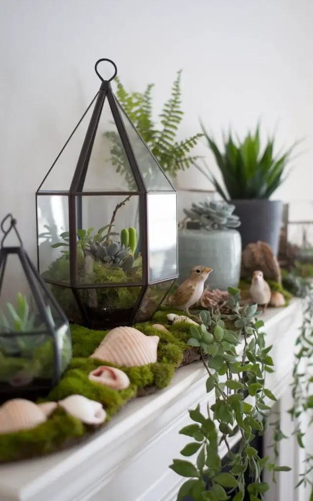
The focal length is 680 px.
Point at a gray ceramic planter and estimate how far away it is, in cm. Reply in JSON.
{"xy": [211, 255], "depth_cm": 109.7}
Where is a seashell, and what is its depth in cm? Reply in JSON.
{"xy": [127, 348], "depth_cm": 78.5}
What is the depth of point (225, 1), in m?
1.528
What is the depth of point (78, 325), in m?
0.895
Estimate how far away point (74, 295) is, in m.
0.862
